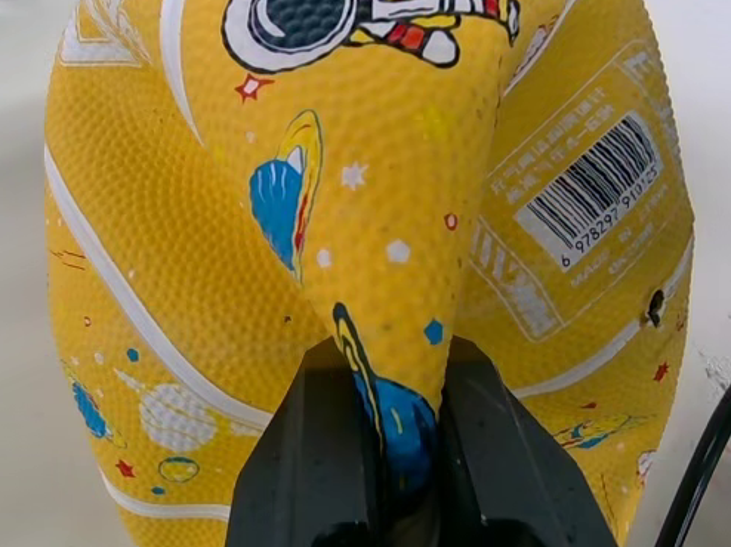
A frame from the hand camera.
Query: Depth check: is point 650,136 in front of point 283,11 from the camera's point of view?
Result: no
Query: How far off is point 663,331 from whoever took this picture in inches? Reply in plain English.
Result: The distance between the lens and point 663,331 is 5.0 inches.
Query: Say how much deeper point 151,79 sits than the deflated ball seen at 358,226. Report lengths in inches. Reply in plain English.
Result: Relative to the camera, point 151,79 is deeper than the deflated ball seen at 358,226 by 1.3 inches.
